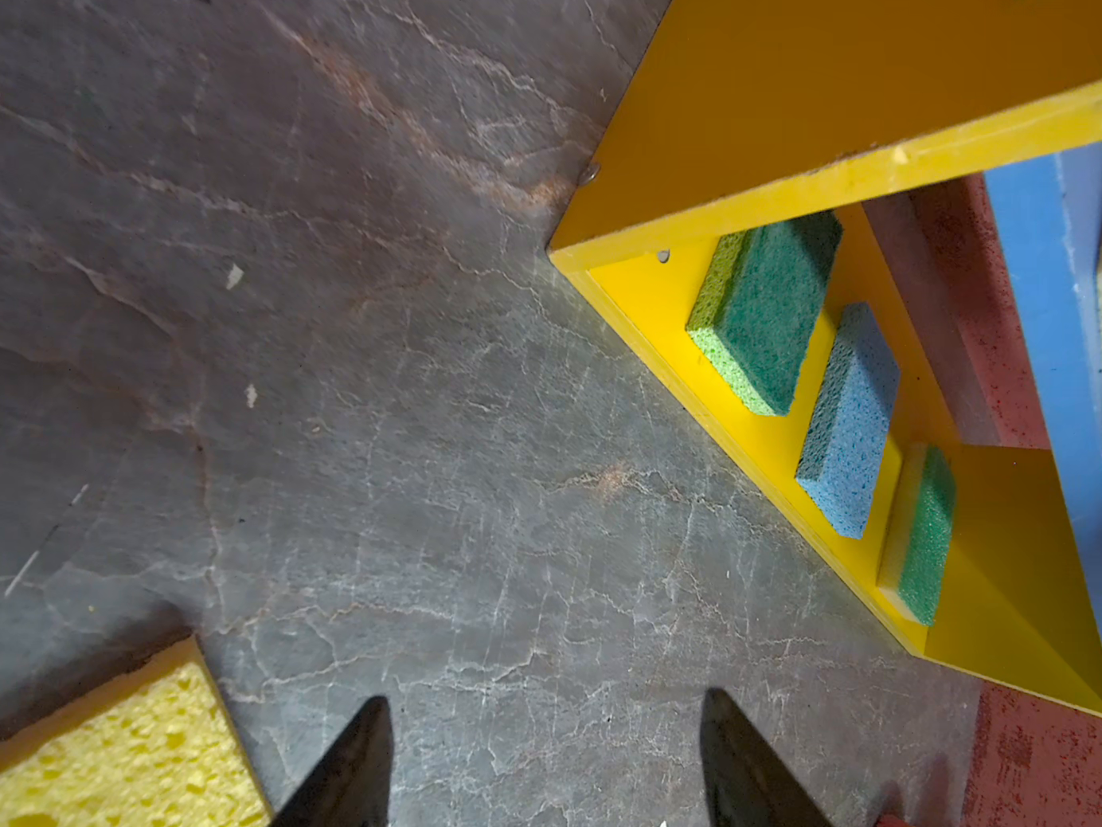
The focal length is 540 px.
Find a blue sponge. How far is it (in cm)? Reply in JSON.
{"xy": [836, 469], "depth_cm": 31.6}
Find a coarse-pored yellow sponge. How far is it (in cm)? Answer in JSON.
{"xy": [115, 801], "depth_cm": 11.7}
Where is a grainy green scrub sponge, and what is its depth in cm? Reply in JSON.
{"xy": [756, 307], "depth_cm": 24.6}
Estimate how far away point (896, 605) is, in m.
0.408
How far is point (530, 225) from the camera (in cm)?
20.2
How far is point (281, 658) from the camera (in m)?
0.151
